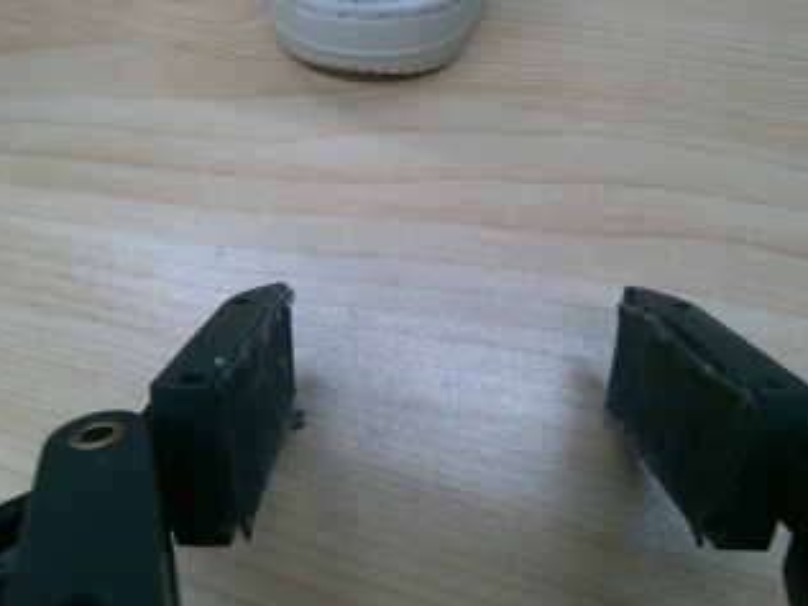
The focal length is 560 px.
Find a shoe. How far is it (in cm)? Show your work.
Position in the image: (384, 37)
Edges: (282, 37), (466, 37)
Size in pixels = 466 - 282 = 184 px
Physical size ~ 4.8 cm
Depth = focal length * physical size / size in pixels = 560 * 4.8 / 184 = 14.6 cm
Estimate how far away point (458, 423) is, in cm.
10.4
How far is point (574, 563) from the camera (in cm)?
9.3
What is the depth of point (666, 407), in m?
0.076
